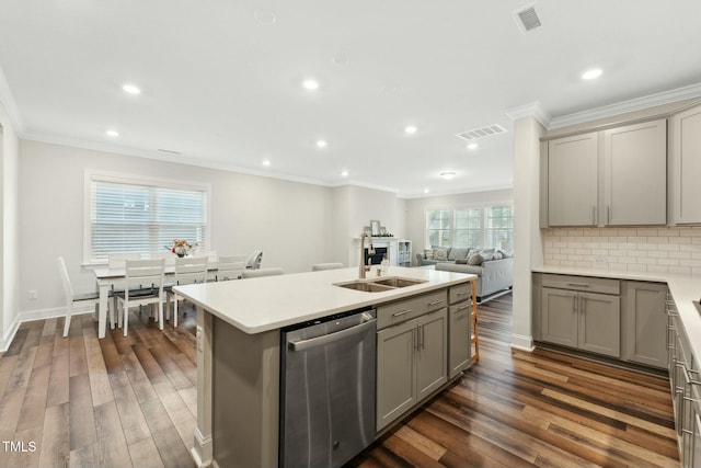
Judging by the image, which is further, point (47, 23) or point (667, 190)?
point (667, 190)

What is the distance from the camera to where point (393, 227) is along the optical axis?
9758mm

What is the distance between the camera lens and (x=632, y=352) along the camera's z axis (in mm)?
2877

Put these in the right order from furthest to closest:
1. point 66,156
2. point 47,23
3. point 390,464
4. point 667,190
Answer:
1. point 66,156
2. point 667,190
3. point 47,23
4. point 390,464

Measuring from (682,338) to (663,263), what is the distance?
222 centimetres

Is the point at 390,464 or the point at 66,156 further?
the point at 66,156

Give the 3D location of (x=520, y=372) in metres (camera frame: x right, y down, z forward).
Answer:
(1.64, 1.33, 2.87)

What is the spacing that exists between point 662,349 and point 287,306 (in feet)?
11.3

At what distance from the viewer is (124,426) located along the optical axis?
205 centimetres

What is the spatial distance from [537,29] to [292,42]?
177 cm

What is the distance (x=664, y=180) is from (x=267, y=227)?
6.49 m

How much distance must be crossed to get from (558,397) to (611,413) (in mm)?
329

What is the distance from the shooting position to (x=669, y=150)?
2.89 meters

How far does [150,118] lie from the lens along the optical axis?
3.85m

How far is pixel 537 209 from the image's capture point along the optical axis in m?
3.55

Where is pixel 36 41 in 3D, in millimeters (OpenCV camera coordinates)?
(-2404, -1477, 2287)

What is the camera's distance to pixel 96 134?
4.45 meters

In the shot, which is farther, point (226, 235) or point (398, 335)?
point (226, 235)

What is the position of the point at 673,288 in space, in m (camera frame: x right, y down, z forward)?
(2.45, 0.42, 2.27)

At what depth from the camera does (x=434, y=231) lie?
10.4 m

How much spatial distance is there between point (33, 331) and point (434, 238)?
963cm

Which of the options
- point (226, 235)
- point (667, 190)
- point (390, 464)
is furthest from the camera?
point (226, 235)

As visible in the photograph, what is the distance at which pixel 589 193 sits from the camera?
11.0ft
